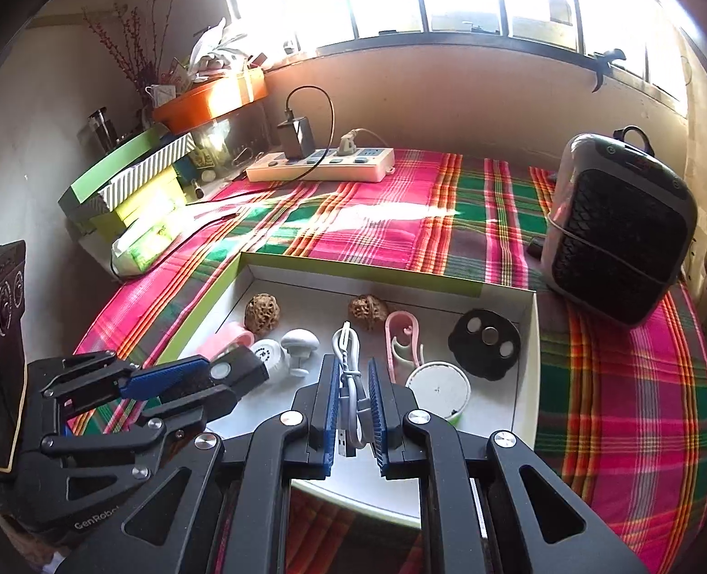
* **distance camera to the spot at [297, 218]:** 33 cm
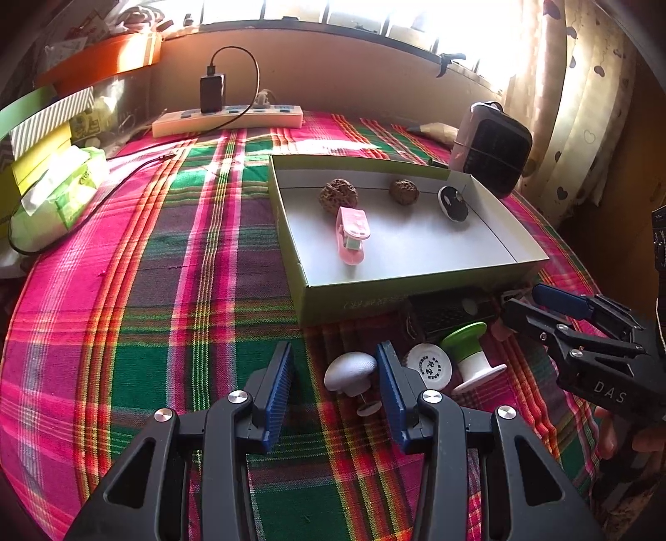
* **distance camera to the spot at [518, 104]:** 38 cm
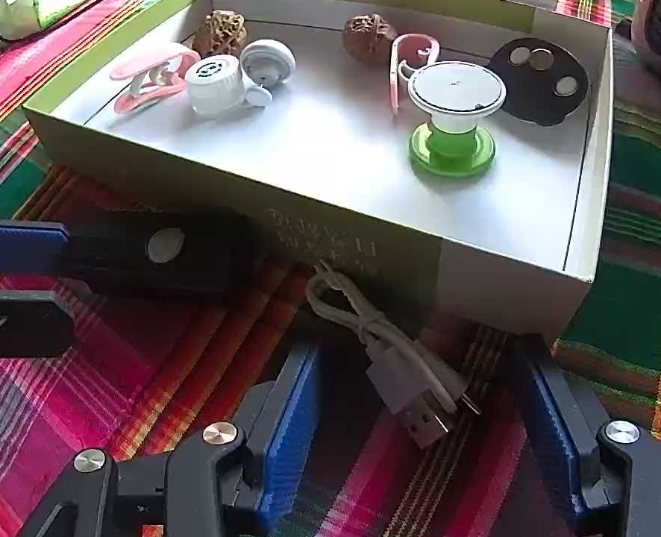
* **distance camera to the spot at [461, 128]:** 15 cm
